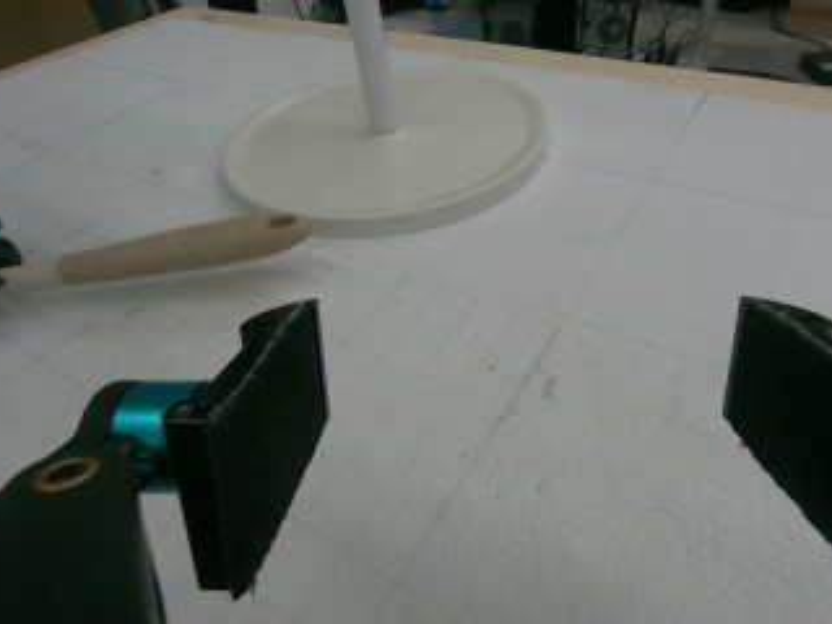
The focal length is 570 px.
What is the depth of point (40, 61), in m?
0.557
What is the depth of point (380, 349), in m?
0.238
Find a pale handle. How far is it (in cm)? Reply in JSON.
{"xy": [240, 240], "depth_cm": 25.4}
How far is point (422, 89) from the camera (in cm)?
40.9
